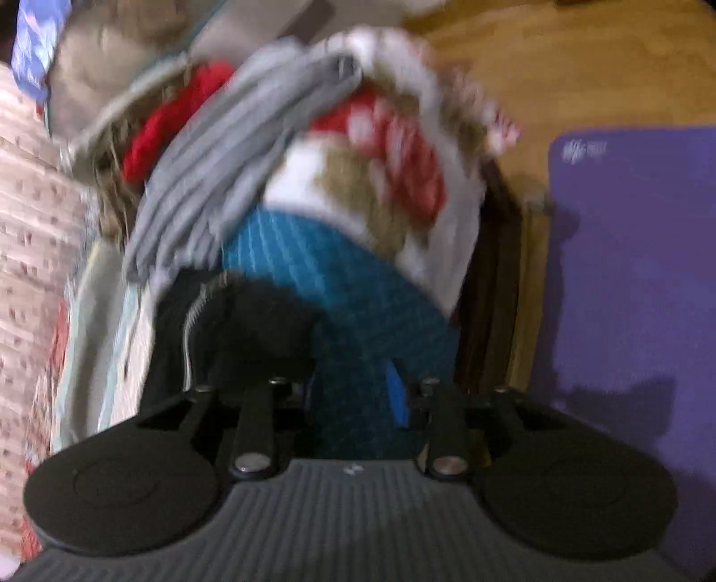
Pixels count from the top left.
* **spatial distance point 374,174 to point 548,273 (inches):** 17.6
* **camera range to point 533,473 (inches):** 1.9
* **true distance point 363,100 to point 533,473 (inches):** 9.2
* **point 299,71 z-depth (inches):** 7.9
